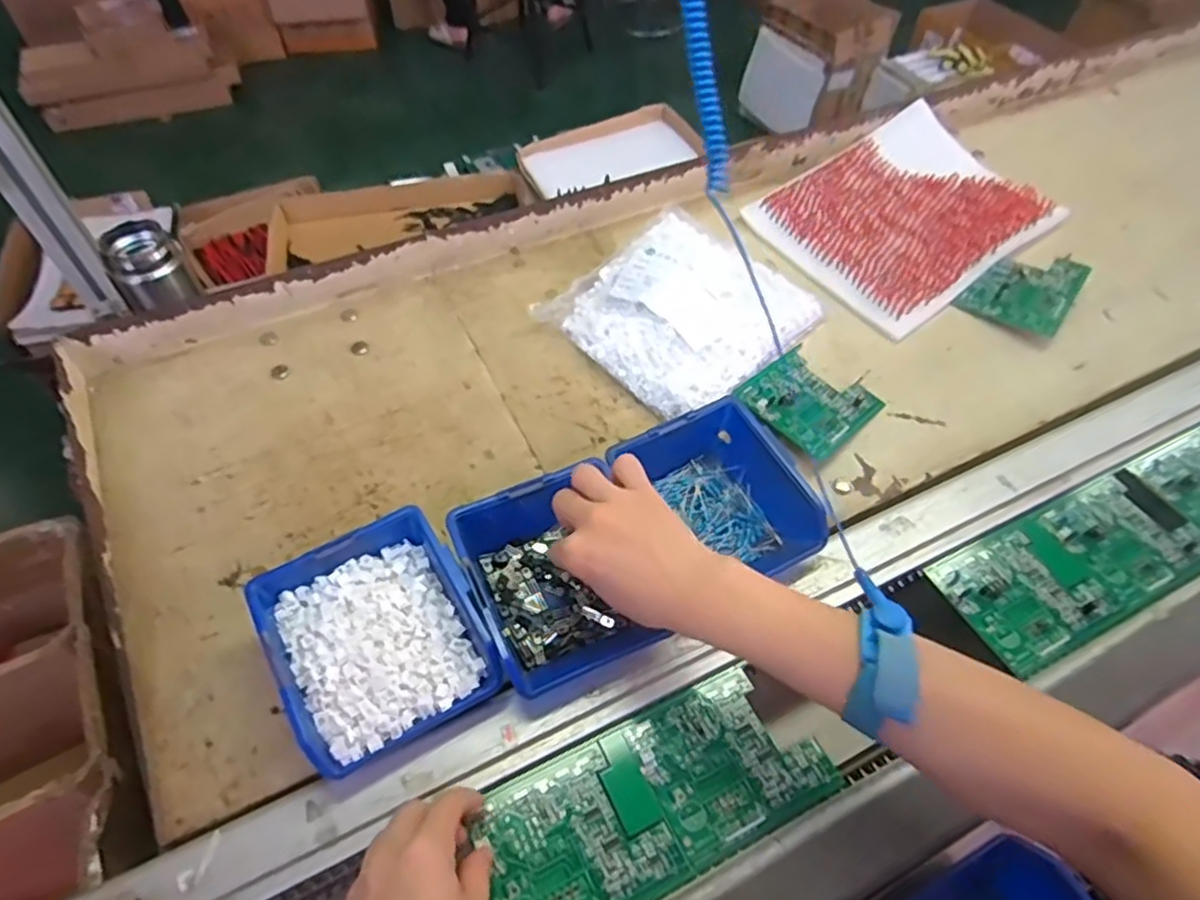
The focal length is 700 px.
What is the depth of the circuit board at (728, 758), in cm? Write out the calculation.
Opposite edges: (669, 833), (820, 744)
Physical span ≈ 11.2 cm
Apparent span = √((820 − 669)² + (833 − 744)²) = 175 px
Depth = focal length × physical span / apparent span = 700 × 11.2 / 175 = 44.8 cm
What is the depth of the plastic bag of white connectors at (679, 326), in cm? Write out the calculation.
Opposite edges: (533, 309), (822, 317)
Physical span ≈ 26.5 cm
Apparent span = √((822 − 533)² + (317 − 309)²) = 289 px
Depth = focal length × physical span / apparent span = 700 × 26.5 / 289 = 64.2 cm
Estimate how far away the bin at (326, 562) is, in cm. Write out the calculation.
Opposite edges: (278, 691), (471, 600)
Physical span ≈ 13.7 cm
Apparent span = √((471 − 278)² + (691 − 600)²) = 213 px
Depth = focal length × physical span / apparent span = 700 × 13.7 / 213 = 45.0 cm
